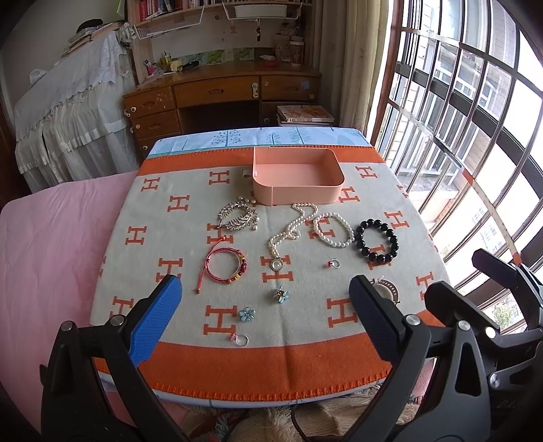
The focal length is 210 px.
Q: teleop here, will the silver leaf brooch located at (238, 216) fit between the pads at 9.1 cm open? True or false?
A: true
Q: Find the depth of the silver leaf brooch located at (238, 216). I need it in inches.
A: From the lens, the silver leaf brooch located at (238, 216) is about 15.0 in away.
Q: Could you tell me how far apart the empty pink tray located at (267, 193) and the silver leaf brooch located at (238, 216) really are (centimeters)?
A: The real-world distance between the empty pink tray located at (267, 193) and the silver leaf brooch located at (238, 216) is approximately 6.9 cm.
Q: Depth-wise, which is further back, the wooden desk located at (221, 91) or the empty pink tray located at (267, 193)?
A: Of the wooden desk located at (221, 91) and the empty pink tray located at (267, 193), the one sitting further away is the wooden desk.
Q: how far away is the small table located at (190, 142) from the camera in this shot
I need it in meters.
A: From the lens, the small table located at (190, 142) is about 0.563 m away.
